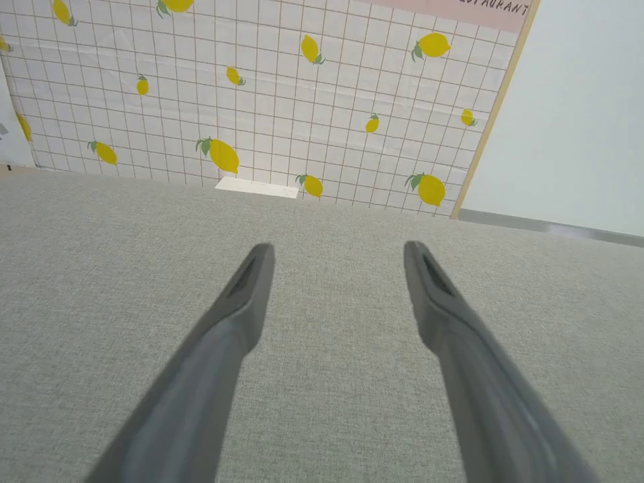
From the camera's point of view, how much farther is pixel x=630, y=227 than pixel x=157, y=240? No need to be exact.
823 mm

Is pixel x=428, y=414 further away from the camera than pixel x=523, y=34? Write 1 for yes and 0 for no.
0

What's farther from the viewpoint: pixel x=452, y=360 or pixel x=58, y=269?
Pixel x=58, y=269

